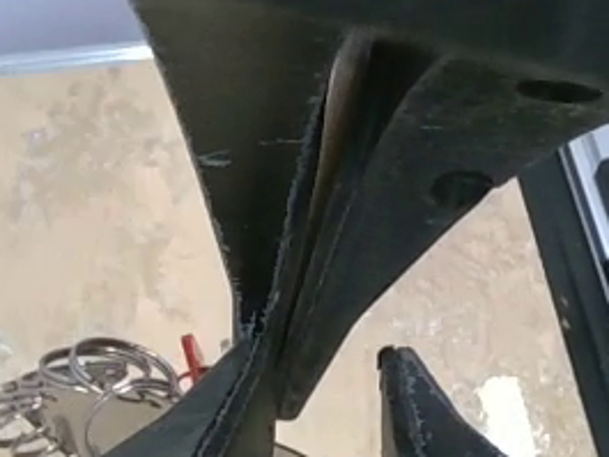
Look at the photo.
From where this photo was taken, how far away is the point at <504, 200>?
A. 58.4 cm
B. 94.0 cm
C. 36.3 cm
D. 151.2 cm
A. 58.4 cm

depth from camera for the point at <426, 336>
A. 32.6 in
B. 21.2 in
B. 21.2 in

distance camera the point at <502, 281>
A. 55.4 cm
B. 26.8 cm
A. 55.4 cm

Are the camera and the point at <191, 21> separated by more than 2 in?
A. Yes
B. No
A. Yes

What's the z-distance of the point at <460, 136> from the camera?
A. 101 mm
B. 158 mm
A. 101 mm

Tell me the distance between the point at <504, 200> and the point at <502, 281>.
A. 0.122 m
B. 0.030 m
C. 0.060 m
C. 0.060 m

